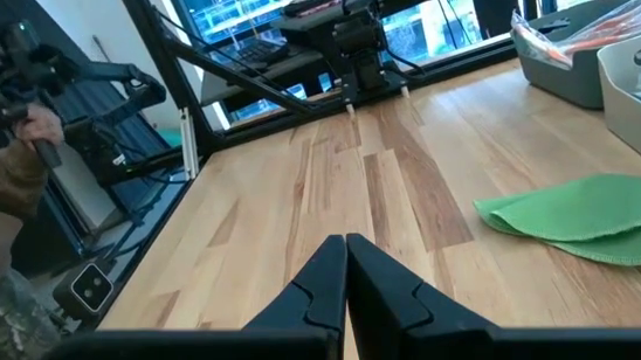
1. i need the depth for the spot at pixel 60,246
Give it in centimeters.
roughly 246.9 centimeters
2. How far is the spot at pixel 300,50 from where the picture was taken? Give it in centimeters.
roughly 108.9 centimeters
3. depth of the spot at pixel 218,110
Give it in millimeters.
roughly 858 millimeters
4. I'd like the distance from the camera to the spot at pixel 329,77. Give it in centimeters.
roughly 106.4 centimeters
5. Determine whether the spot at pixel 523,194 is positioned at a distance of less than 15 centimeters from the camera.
no
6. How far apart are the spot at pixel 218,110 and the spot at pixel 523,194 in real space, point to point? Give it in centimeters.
roughly 68.3 centimeters
